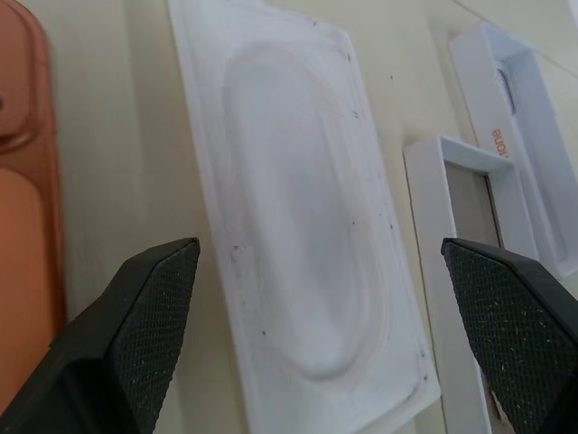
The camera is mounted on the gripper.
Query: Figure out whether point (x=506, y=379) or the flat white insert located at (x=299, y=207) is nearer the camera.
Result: point (x=506, y=379)
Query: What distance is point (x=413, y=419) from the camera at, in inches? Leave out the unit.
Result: 6.2
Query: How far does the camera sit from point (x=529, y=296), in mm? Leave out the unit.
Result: 66
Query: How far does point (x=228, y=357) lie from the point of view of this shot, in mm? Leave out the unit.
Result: 108
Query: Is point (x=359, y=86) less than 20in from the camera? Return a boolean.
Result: true
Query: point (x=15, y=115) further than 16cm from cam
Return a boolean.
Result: false
